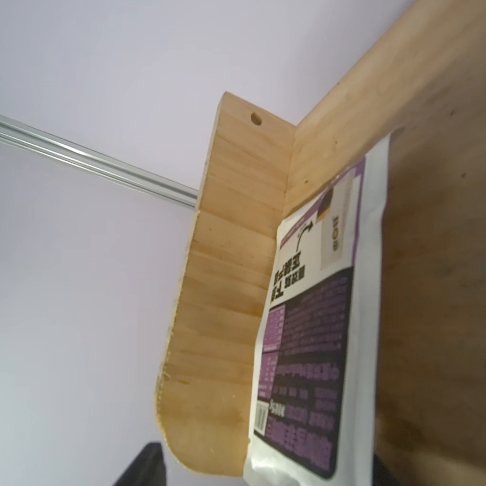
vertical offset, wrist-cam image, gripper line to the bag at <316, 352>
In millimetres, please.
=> 28 up
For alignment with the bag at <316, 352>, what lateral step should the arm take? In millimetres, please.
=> 22 right
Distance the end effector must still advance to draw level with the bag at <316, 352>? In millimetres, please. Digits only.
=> 12
